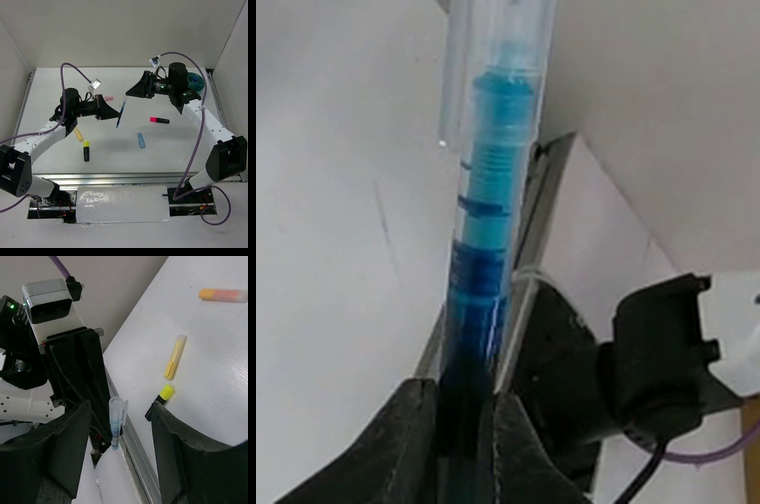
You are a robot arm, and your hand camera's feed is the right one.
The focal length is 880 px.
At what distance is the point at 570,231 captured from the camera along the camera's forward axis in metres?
0.739

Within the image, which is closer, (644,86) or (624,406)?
(624,406)

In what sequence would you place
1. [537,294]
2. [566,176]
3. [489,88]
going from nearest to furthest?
[489,88] → [537,294] → [566,176]

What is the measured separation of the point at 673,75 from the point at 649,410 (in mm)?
343

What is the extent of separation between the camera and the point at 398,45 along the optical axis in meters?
0.643

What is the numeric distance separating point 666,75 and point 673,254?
0.646 ft

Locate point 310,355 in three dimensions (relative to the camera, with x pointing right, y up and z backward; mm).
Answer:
(-105, -55, -466)

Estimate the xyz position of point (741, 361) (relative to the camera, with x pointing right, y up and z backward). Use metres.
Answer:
(0.132, -0.063, -0.499)

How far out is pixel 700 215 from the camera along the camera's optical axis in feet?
2.781

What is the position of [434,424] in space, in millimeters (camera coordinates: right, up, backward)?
(-11, -26, -129)

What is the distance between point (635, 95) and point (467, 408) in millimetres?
680

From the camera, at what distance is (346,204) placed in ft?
1.751

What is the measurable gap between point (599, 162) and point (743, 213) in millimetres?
143

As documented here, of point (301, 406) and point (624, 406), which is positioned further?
point (624, 406)

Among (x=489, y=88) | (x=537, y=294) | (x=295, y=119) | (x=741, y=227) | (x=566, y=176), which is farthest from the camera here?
(x=741, y=227)

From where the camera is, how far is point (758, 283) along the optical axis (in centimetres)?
51.1

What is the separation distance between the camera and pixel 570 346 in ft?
2.184

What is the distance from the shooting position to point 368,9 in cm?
62.7

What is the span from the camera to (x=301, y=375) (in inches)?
17.93

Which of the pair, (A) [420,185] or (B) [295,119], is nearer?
(B) [295,119]

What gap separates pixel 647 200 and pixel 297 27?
407 millimetres

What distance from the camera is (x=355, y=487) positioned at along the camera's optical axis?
0.095 metres

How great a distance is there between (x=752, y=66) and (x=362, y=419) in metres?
0.457
